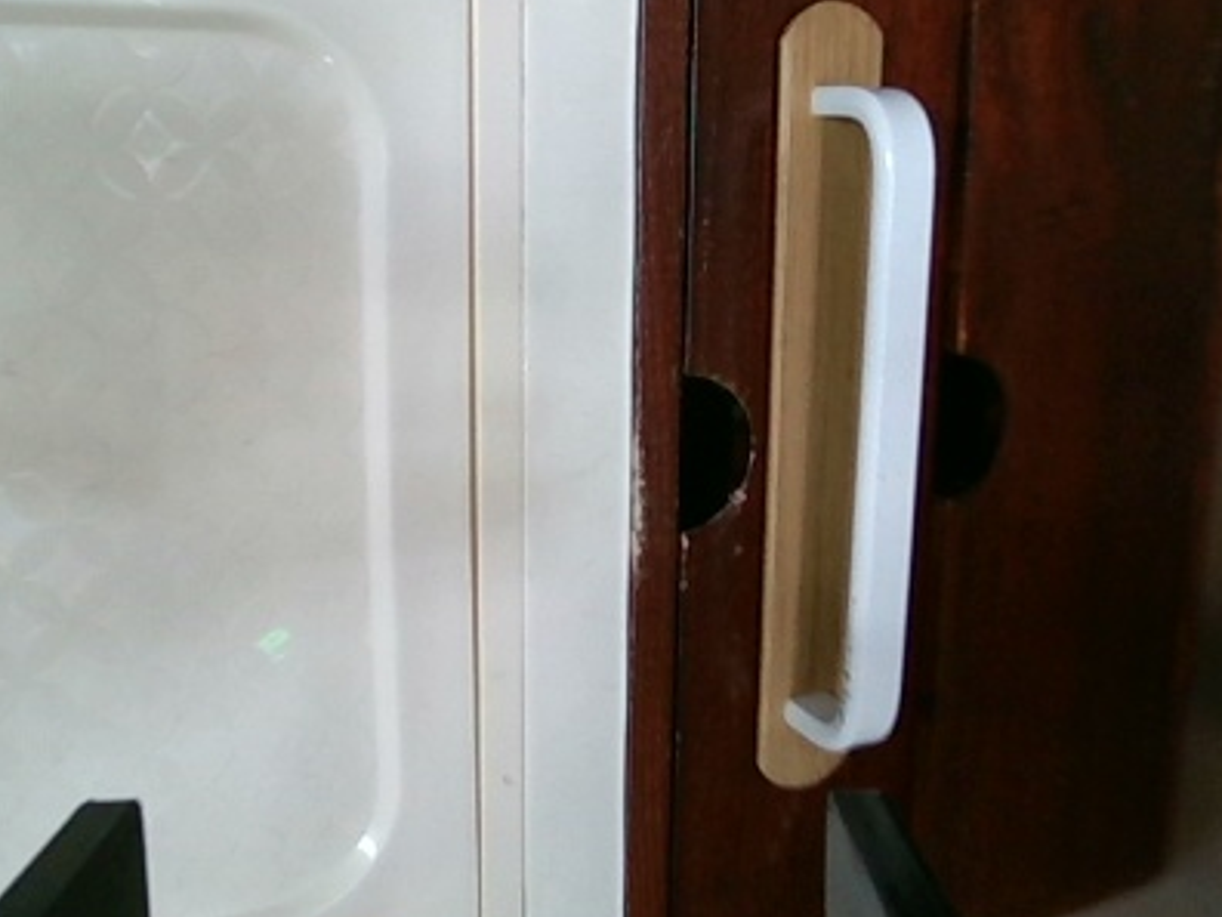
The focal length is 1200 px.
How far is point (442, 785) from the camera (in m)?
0.294
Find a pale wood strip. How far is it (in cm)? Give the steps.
Pixel: (794, 433)
Opposite edges: (800, 783), (833, 2)
Span in pixels = sqrt((833 - 800)^2 + (783 - 2)^2) = 782 px
Real span: about 20.9 cm
Depth = focal length * real span / span in pixels = 1200 * 20.9 / 782 = 32.1 cm
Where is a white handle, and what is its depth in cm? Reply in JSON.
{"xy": [884, 421], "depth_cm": 27.8}
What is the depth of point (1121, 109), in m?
0.325
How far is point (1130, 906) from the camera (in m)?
0.416
